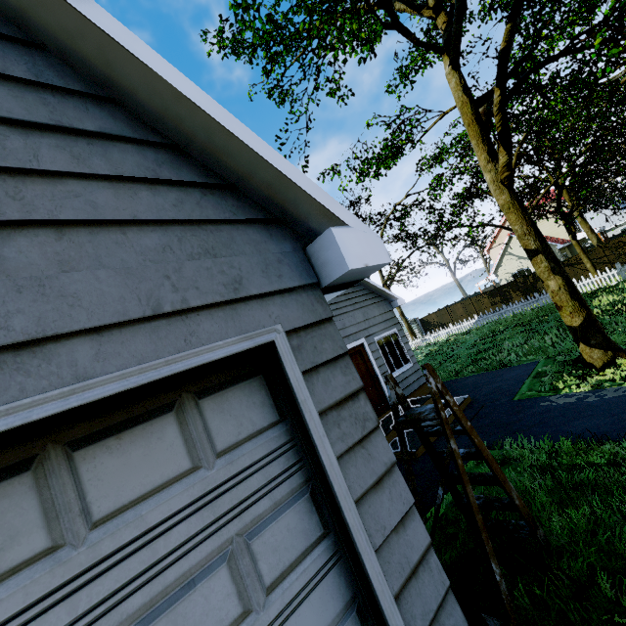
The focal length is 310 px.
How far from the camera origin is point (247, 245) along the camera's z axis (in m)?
1.90

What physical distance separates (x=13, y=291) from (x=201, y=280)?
2.31 feet

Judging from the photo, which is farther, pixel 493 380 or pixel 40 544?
pixel 493 380

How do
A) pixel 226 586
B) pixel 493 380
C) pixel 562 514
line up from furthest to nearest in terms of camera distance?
1. pixel 493 380
2. pixel 562 514
3. pixel 226 586

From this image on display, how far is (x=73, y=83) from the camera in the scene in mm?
1594

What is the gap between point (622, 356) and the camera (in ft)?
22.7

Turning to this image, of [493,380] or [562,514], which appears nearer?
[562,514]

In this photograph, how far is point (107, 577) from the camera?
1116mm

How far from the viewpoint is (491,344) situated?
14586 mm

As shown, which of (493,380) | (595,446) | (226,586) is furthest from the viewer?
(493,380)

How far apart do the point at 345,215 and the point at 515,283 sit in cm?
3496

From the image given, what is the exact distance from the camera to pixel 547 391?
23.2 feet

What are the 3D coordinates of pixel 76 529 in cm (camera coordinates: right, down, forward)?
(-84, 77, 111)

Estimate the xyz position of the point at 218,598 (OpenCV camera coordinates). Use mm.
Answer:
(-388, 1172, 1286)

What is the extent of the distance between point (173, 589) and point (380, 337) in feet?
31.2

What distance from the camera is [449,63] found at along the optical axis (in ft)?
25.7

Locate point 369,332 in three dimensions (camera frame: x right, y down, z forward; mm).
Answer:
(1805, 612, 10047)

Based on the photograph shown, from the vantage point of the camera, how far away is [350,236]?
2.05 metres

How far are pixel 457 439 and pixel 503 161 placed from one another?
6.43 meters

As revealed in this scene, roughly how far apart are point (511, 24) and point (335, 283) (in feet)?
23.6

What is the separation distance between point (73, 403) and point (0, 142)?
1.15 m

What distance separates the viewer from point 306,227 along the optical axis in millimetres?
2174

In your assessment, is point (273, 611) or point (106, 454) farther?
point (273, 611)
